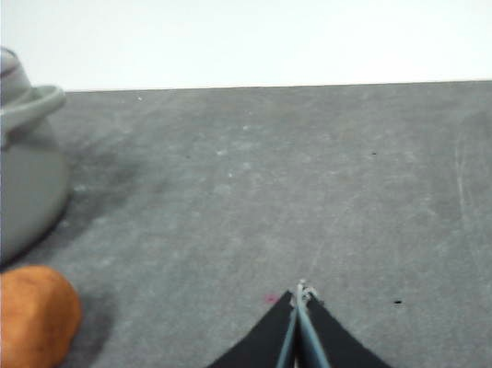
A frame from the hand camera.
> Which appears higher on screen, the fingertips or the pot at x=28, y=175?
The pot at x=28, y=175 is higher in the picture.
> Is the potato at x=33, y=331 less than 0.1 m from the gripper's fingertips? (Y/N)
N
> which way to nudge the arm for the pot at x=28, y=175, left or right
Easy: left.
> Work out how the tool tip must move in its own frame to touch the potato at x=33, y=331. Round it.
Go 0.15 m to the left, 0.07 m down and 0.07 m forward.
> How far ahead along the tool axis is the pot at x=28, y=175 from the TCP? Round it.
Still 0.20 m.
